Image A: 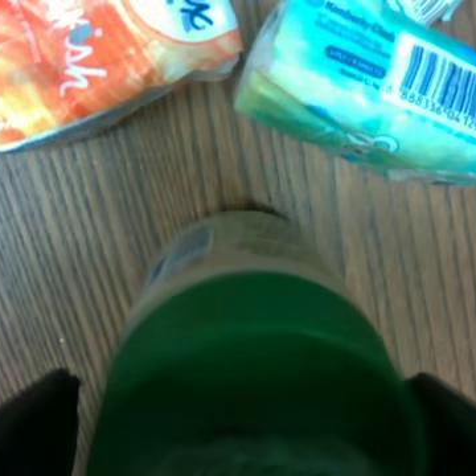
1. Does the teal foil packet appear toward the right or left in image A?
Right
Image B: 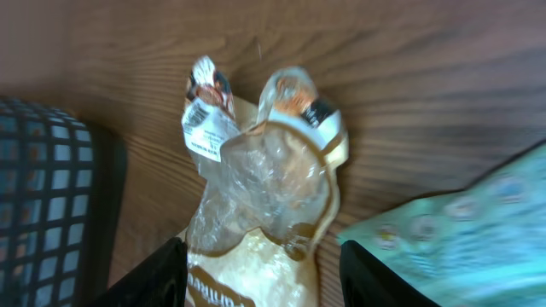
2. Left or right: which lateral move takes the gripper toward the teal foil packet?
Right
